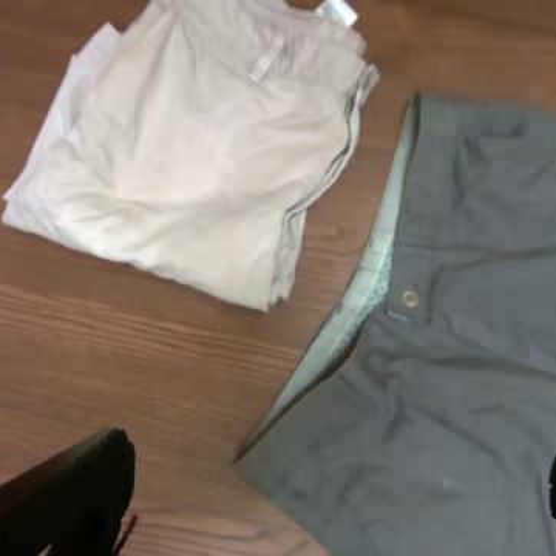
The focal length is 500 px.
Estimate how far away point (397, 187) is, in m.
0.496
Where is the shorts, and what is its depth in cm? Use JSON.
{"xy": [198, 136], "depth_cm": 45.4}
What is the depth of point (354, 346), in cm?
47.2
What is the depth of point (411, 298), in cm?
47.9
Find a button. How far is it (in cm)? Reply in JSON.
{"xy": [411, 300], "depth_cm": 47.9}
